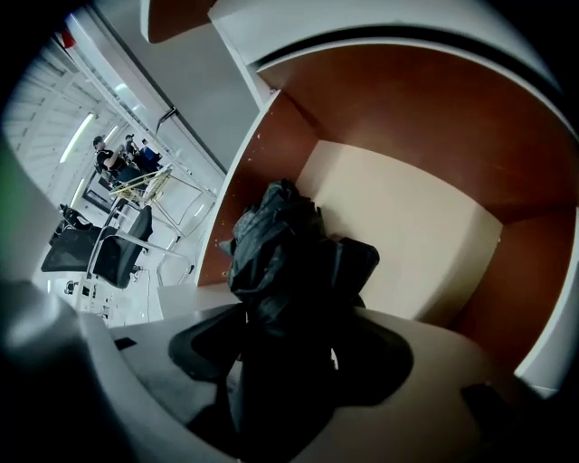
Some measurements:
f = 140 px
Q1. The drawer near (415, 226) vs pixel (309, 149): is the first one nearer the camera? Reply YES or NO.
A1. YES

Q2. Compute the norm of the vector from pixel (196, 177) to pixel (317, 179).
A2. 94.5 cm

Q3. From the camera, how far is pixel (385, 162)?
A3. 13.0 cm

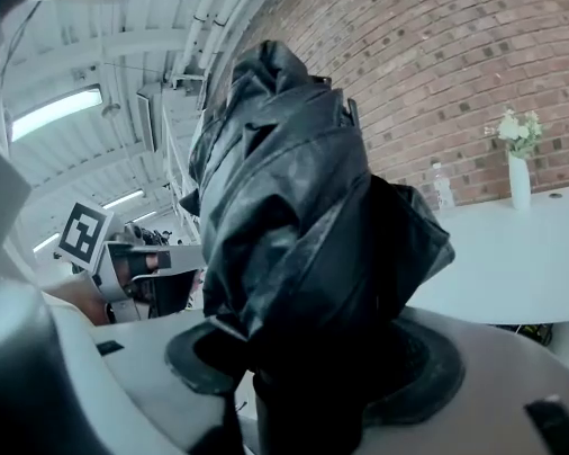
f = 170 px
Q4. Pixel (382, 144) vs the folded black umbrella near (291, 224): is the first one nearer the camera? Reply YES or NO.
A4. NO

Q5. Compute the norm of the vector from pixel (159, 183) to the folded black umbrella near (291, 224).
A5. 462.3 cm

Q6. From the camera, how far is pixel (297, 177)?
A6. 6.7 cm

